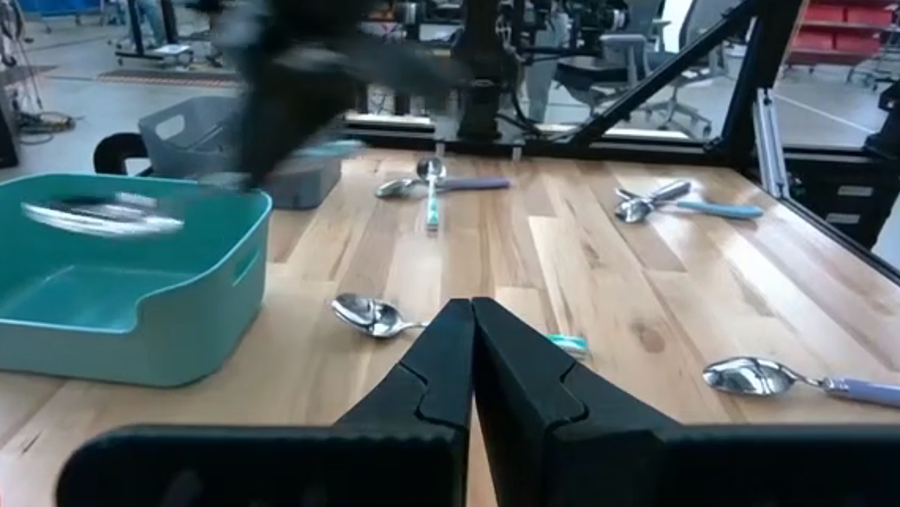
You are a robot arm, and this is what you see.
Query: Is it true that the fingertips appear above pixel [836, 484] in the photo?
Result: yes
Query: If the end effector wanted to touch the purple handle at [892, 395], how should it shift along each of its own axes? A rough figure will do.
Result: right: 28 cm, down: 15 cm and forward: 17 cm
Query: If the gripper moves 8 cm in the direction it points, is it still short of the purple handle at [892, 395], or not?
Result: yes
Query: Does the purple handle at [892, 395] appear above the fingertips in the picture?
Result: no
